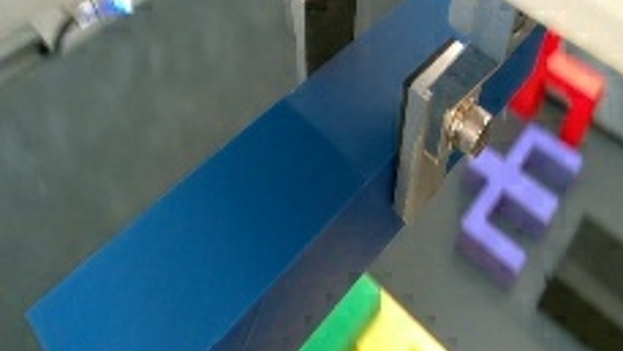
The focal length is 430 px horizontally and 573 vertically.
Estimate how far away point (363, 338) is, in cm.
36.0
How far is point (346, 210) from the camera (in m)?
0.132
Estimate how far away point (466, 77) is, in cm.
12.1
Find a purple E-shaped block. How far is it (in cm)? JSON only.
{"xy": [510, 189], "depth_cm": 46.3}
